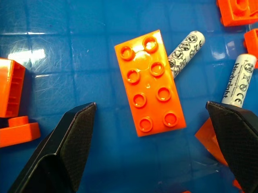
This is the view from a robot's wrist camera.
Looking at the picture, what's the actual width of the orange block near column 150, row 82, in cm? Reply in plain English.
A grasp on the orange block near column 150, row 82 requires a jaw opening of about 3.0 cm.
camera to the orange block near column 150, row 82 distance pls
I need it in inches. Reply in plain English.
Relative to the camera, the orange block near column 150, row 82 sits at a depth of 3.9 in.
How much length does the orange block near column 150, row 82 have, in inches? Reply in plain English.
Measured along its longest side, the orange block near column 150, row 82 is about 2.4 in.
